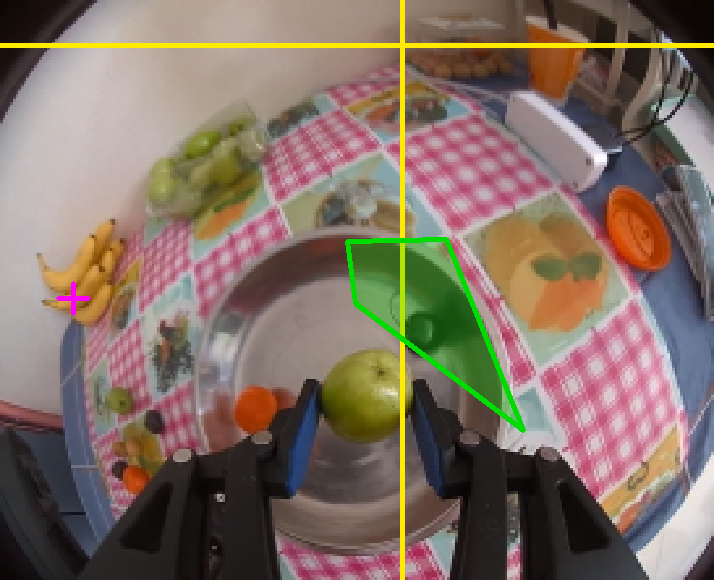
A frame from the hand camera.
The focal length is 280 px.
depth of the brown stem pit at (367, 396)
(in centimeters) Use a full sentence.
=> Measured from the camera, the brown stem pit at (367, 396) is 9.8 cm away.
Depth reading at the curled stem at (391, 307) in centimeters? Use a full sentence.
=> In camera coordinates, the curled stem at (391, 307) has a depth of 20.1 cm.
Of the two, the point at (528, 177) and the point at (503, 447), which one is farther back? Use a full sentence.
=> Of the point at (528, 177) and the point at (503, 447), the camera is farther from the point at (528, 177).
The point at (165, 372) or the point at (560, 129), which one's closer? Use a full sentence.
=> Looking at the point at (560, 129) and the point at (165, 372), what sits nearer the lens is the point at (560, 129).
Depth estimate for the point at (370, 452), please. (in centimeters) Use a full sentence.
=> From the lens, the point at (370, 452) is about 17.9 cm away.
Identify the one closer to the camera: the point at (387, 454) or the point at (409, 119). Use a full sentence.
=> From the camera's viewpoint, the closer of the point at (387, 454) and the point at (409, 119) is the point at (387, 454).
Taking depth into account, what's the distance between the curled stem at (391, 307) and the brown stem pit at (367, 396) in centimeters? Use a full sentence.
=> The curled stem at (391, 307) and the brown stem pit at (367, 396) sit about 11.0 cm from each other.
